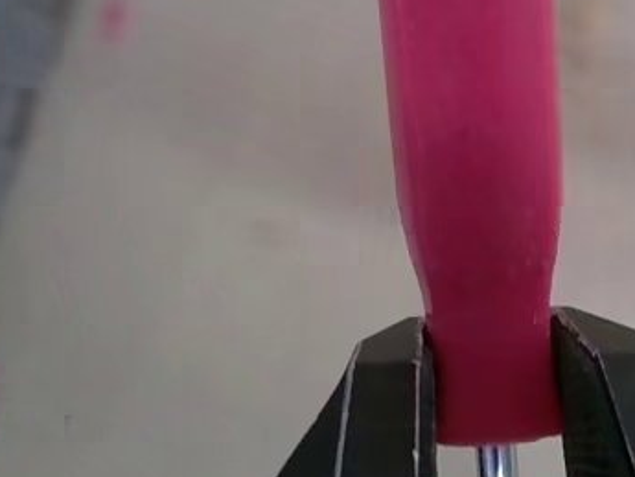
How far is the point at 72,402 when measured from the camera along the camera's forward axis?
14.4 cm

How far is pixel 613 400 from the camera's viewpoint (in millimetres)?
66

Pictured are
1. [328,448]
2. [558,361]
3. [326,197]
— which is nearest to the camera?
[328,448]

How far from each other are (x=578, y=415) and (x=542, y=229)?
0.075ft

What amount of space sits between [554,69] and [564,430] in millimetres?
44

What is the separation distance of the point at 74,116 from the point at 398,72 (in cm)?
7.7

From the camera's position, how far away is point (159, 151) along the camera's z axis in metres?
0.138

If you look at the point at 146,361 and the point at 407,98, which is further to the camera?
the point at 146,361

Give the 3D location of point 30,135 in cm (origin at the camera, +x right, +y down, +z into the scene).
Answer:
(-5.3, -1.9, 14.4)

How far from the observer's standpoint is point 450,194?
8.6 cm

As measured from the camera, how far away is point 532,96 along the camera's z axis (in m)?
0.083

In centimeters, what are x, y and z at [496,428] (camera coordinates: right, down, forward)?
(2.2, 2.3, 8.6)

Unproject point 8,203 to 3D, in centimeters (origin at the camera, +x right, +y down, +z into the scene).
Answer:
(-5.7, -0.6, 14.5)

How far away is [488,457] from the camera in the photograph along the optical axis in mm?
87

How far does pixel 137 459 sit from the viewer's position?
14.2 cm

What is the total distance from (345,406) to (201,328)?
0.233 ft

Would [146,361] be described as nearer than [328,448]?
No

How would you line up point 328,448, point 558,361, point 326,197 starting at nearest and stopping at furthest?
point 328,448 < point 558,361 < point 326,197

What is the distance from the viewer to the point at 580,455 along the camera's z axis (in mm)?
76

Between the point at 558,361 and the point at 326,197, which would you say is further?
the point at 326,197

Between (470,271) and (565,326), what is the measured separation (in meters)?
0.014

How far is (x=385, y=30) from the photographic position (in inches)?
3.43
